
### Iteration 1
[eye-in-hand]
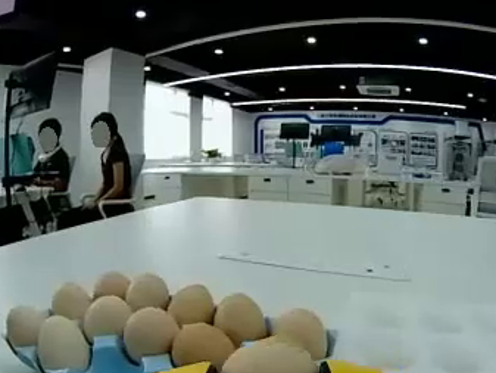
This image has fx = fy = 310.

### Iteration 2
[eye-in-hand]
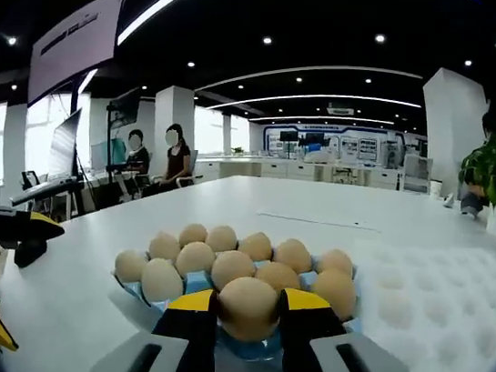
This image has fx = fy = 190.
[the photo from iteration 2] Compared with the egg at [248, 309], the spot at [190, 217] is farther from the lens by 0.35 m.
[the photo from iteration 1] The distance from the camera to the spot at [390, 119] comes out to 5.97 m.
